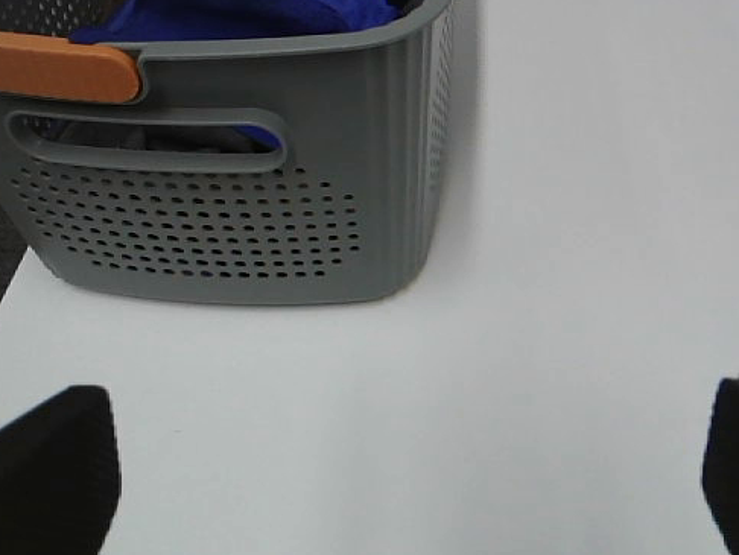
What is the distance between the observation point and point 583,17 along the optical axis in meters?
0.605

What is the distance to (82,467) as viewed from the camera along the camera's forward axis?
4.40 inches

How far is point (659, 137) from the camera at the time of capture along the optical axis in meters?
0.514

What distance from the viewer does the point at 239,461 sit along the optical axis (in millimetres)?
387

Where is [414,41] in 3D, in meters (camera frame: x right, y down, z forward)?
(0.018, -0.094, 0.295)

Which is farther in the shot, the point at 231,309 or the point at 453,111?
the point at 453,111

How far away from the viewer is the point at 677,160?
499mm

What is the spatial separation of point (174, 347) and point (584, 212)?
0.866 feet

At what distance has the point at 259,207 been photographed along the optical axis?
363mm

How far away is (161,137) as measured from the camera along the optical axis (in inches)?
14.24

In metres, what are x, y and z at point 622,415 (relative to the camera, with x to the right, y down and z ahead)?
(0.132, 0.072, 0.389)

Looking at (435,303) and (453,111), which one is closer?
(435,303)

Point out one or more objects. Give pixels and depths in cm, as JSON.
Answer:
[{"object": "white table", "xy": [660, 181], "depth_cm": 48.9}, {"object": "grey perforated basket", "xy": [234, 213], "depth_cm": 36.8}, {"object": "orange handle", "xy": [20, 58], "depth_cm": 29.2}]

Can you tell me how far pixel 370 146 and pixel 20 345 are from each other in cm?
24.1

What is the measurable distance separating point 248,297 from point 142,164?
112 mm

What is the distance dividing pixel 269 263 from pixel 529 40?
12.52 inches

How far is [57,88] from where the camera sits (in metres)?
0.300
